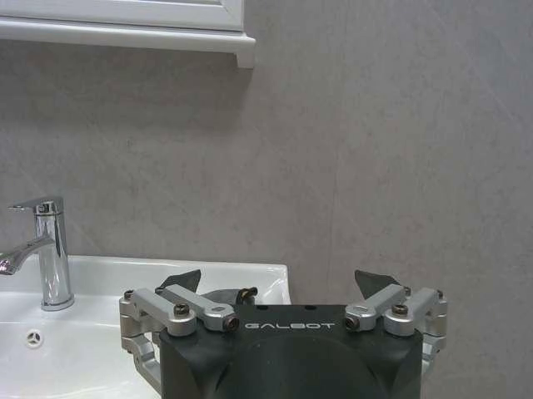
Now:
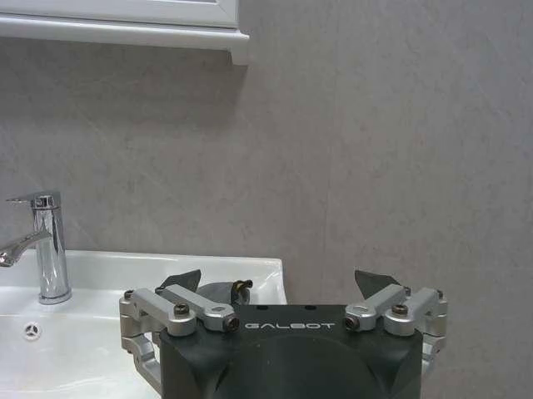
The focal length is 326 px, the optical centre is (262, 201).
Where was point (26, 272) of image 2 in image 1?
[28, 278]
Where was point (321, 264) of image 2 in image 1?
[327, 270]
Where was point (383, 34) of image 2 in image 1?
[391, 36]
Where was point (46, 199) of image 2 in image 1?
[48, 205]
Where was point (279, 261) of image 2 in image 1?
[284, 267]
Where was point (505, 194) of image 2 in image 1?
[514, 199]
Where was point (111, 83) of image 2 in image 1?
[114, 86]
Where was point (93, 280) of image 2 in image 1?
[96, 286]
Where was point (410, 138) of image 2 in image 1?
[419, 142]
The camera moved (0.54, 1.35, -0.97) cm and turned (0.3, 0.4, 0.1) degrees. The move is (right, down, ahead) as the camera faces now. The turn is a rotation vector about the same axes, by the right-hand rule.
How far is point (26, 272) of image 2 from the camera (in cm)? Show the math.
Match in image 1: (28, 278)
Lens distortion: small
Corrected for the turn = (28, 278) rotated by (-0.3, -0.4, -0.1) degrees = (24, 281)
Shift in y = 281 - 272 = 9 px, too small to triangulate
Estimated depth ~ 59.4 cm
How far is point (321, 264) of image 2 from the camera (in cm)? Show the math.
Match in image 1: (327, 270)
Lens distortion: small
Corrected for the turn = (327, 270) rotated by (-0.3, -0.4, -0.1) degrees = (325, 272)
Shift in y = 272 - 264 = 8 px, too small to triangulate
Estimated depth ~ 65.2 cm
